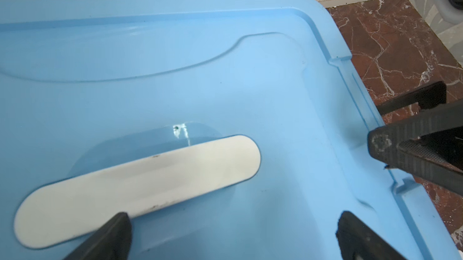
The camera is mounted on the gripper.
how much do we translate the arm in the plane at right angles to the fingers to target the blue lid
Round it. 10 centimeters left and 4 centimeters up.
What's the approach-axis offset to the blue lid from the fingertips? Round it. 6 centimeters.
